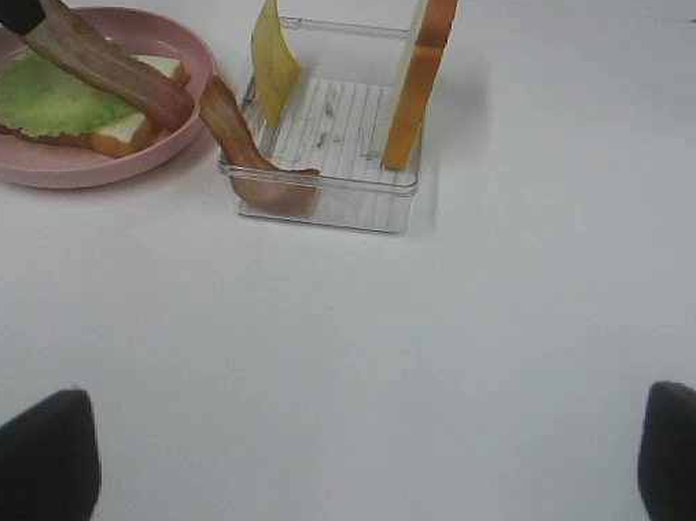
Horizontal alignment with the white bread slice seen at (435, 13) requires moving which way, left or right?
With respect to the fingers, the white bread slice seen at (435, 13) is located on the right.
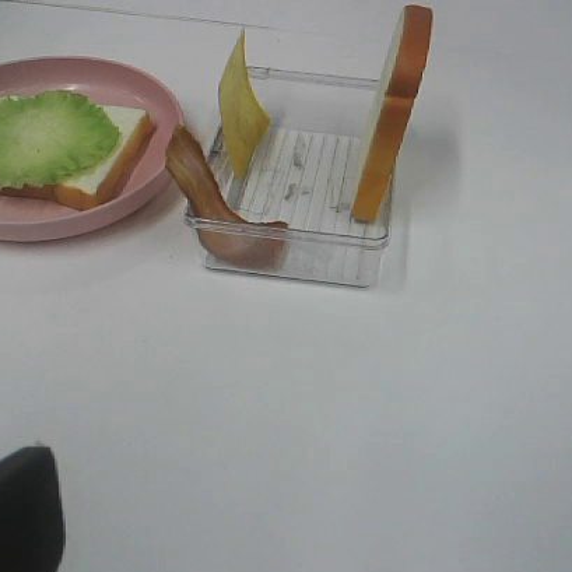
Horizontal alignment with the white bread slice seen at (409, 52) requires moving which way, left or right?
With respect to the fingers, the white bread slice seen at (409, 52) is located on the right.
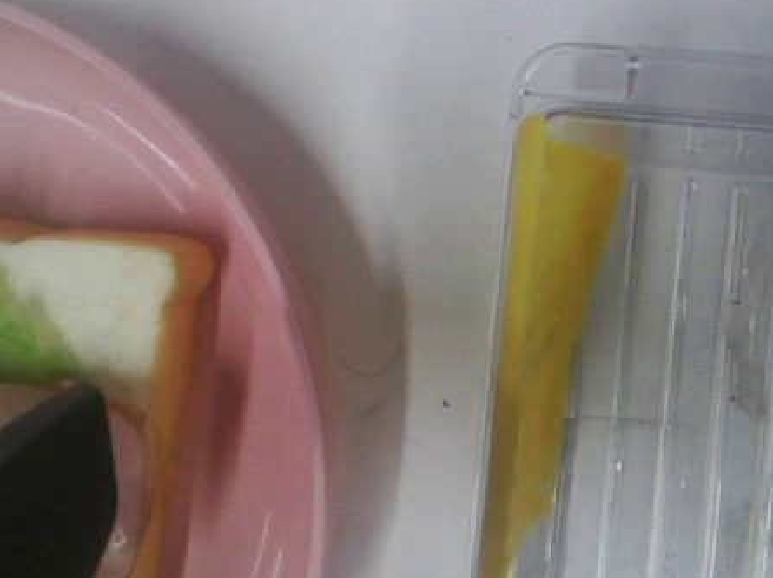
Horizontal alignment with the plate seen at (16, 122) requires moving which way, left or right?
With respect to the fingers, the plate seen at (16, 122) is located on the left.
